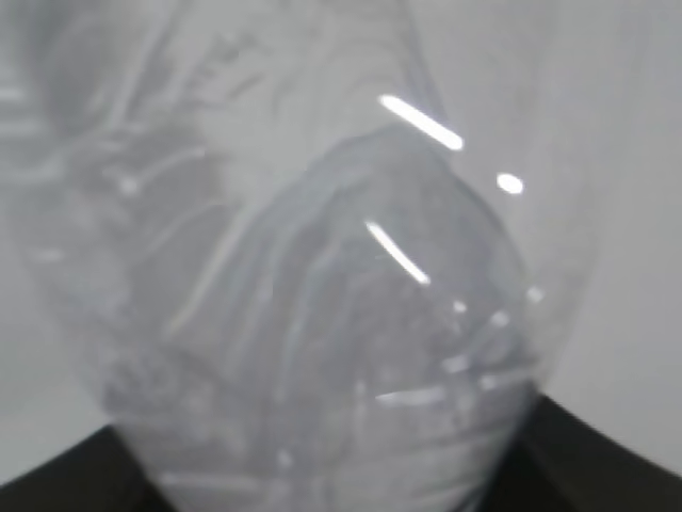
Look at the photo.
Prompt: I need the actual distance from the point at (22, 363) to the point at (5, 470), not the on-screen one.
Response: 4.8cm

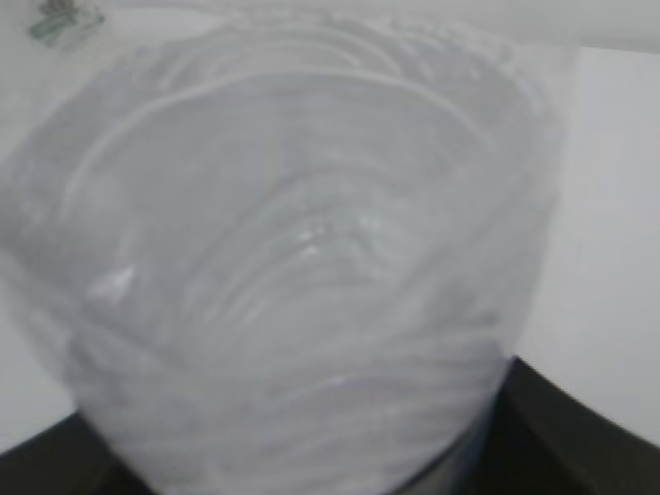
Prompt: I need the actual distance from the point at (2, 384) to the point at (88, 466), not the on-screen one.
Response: 19.5cm

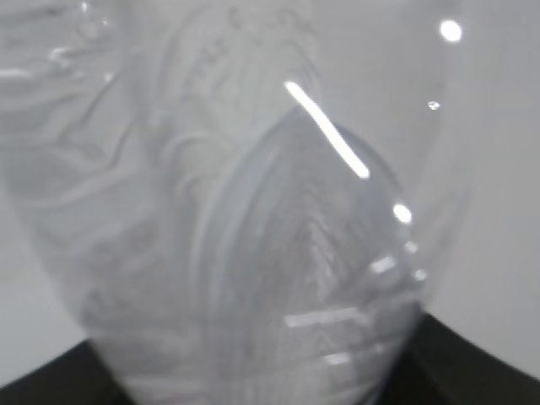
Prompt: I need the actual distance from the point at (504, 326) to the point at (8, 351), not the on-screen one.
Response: 34.5cm

